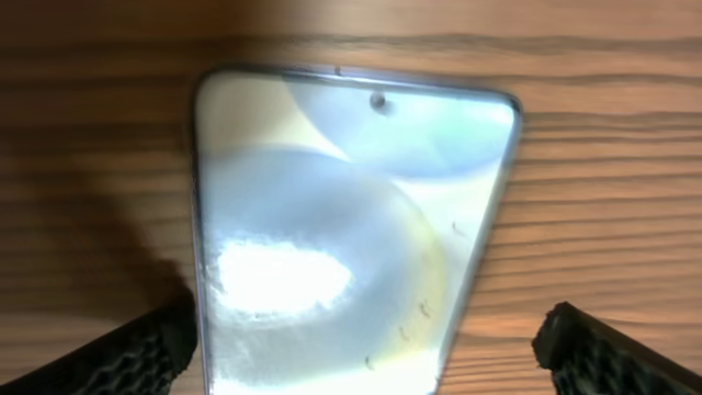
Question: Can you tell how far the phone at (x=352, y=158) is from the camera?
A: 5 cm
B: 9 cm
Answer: B

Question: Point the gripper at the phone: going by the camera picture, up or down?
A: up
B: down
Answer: A

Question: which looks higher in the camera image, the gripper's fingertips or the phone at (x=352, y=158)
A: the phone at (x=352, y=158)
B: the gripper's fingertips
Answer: A

